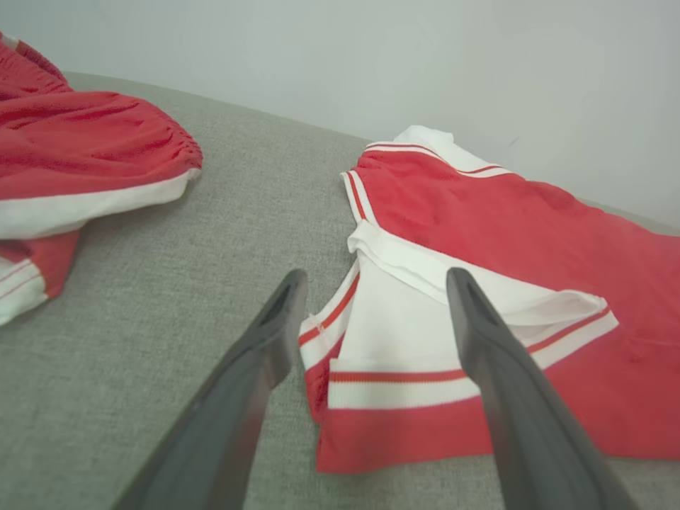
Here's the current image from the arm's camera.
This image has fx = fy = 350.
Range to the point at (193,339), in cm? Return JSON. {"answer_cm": 15.2}
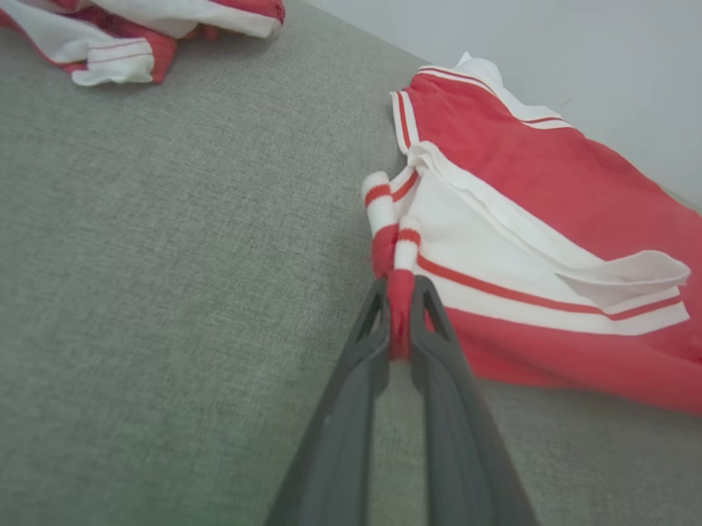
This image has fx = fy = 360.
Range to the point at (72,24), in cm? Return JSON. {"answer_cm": 16.2}
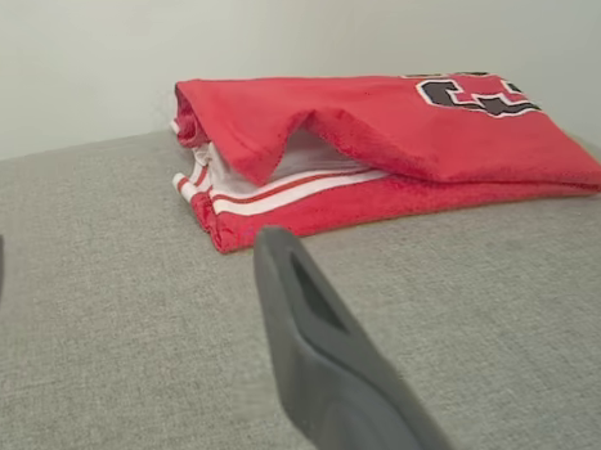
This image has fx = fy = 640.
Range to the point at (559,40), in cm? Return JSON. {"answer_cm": 73.4}
